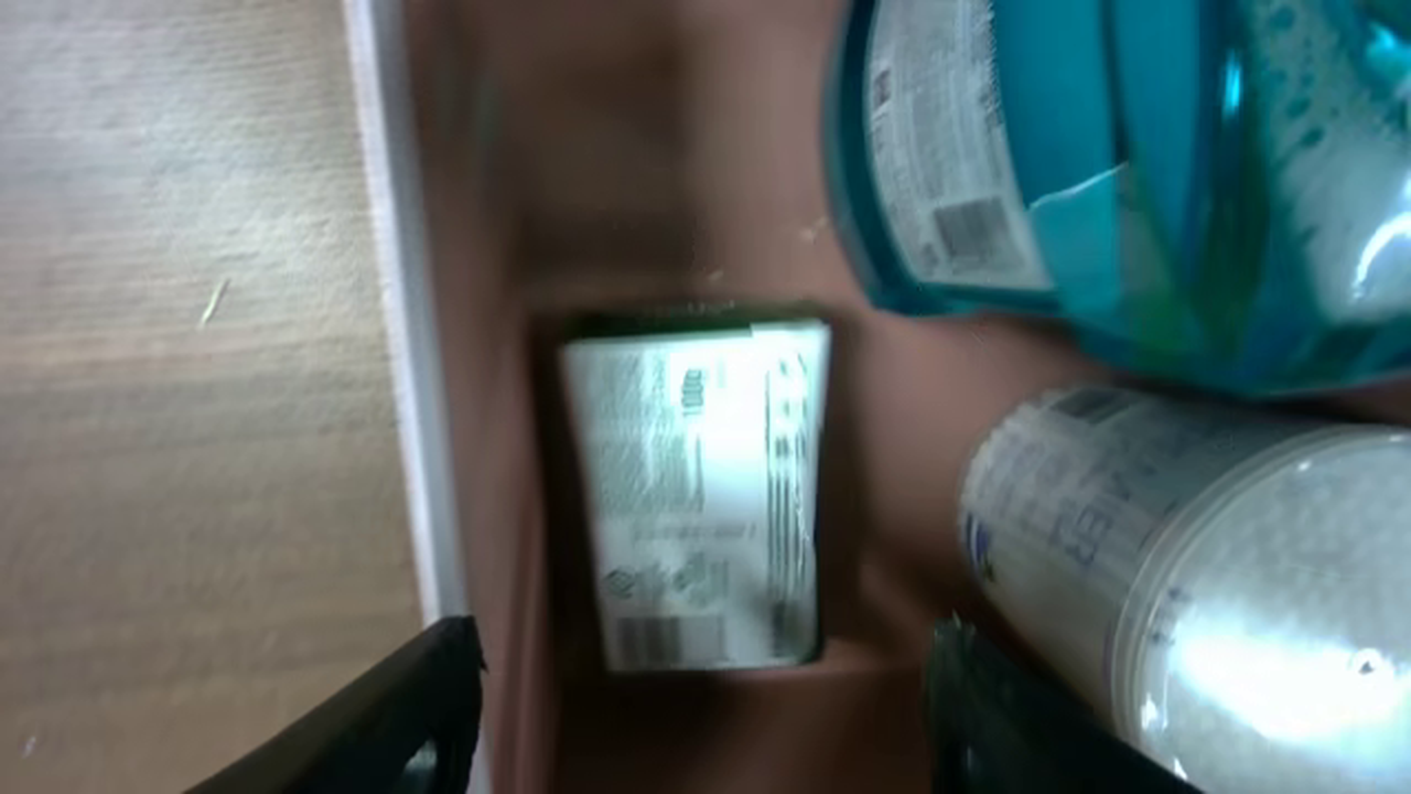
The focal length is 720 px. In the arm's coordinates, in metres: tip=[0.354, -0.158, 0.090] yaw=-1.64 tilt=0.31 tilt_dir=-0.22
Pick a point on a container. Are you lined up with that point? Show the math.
Container: pixel (1187, 528)
Spot straight below the gripper: (688, 500)
Offset right in the image ≈ 0.082 m
Offset up in the image ≈ 0.010 m (measured in the arm's xy plane; from this camera angle, the point appears below the landing spot)
Image right, in the arm's axes = (cos(yaw), sin(yaw)) = (cos(-1.64), sin(-1.64)) = (-0.069, -0.998)
Image up, in the arm's axes = (-sin(yaw), cos(yaw)) = (0.998, -0.069)
Move = offset right × image right + offset up × image up = 0.082 × (-0.069, -0.998) + 0.010 × (0.998, -0.069) = (0.004, -0.083) m
Target = tip + move = (0.354, -0.158) + (0.004, -0.083) = (0.358, -0.241) m
Distance to move = √(0.004² + (-0.083)²) = 0.083 m
Lined up (within 0.02 m)? 0.083 ≥ 0.02, so no
